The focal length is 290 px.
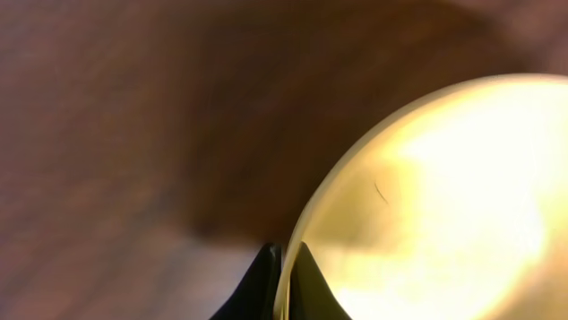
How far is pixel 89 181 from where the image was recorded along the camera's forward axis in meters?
0.120

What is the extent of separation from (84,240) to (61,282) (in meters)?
0.022

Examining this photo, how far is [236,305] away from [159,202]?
73mm

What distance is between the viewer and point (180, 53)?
115 mm

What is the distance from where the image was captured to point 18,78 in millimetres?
118

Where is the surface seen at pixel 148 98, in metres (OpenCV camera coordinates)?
(-0.055, -0.025, 0.116)

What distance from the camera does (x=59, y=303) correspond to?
12.4 cm

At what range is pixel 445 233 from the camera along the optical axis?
12.4cm

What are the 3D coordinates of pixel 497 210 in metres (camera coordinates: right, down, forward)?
(0.091, 0.021, 0.124)

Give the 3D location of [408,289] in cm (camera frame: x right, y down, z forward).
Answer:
(5.3, 5.6, 12.5)

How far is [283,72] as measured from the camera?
11.3cm

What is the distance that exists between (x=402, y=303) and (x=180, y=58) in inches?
5.43

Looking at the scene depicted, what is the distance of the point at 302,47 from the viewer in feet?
0.368

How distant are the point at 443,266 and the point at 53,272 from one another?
0.554 feet

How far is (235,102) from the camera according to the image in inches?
4.51

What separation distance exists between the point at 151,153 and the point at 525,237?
0.532 ft

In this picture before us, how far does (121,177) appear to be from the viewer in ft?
0.390
